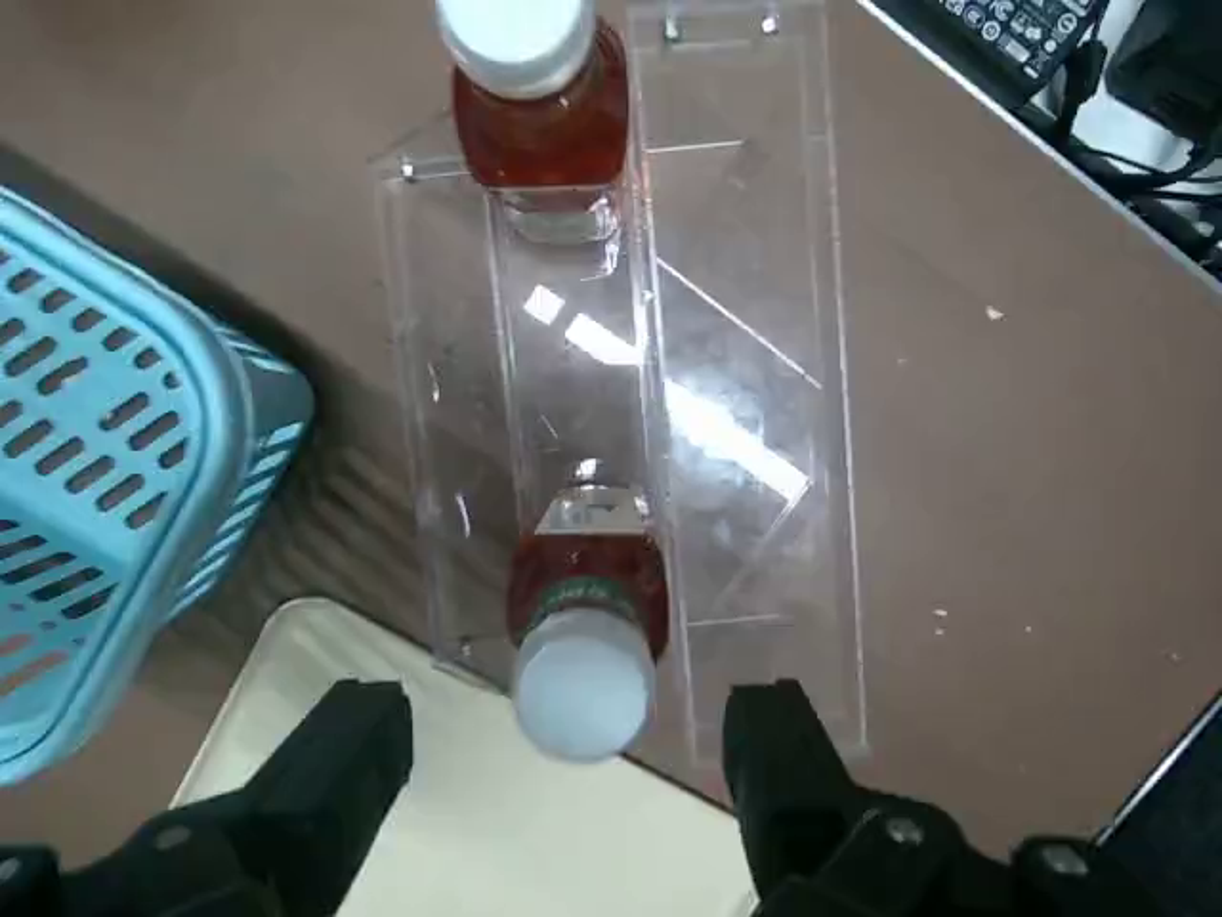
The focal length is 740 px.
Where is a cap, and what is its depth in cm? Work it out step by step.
Position in the image: (583, 673)
Edges: (573, 758), (594, 610)
Size in the image = √((594 − 573)² + (758 − 610)²) = 149 px
Real size ≈ 4.1 cm
Distance = focal length × real size ÷ size in the image = 740 × 4.1 ÷ 149 = 20.4 cm
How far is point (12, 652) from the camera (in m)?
0.370
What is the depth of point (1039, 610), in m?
0.492
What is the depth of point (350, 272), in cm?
46.2
